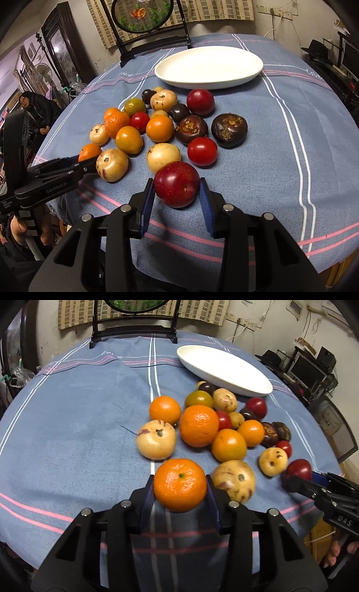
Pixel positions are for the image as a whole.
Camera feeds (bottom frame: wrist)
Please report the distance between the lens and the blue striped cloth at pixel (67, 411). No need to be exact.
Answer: About 0.15 m.
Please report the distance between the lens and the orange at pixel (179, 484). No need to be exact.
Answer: About 0.10 m.
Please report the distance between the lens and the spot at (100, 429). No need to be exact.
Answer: About 0.15 m.
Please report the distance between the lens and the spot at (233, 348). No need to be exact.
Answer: About 0.51 m.
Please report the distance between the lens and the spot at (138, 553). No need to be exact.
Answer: About 0.07 m.
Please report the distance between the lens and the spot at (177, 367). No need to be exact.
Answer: About 0.28 m.
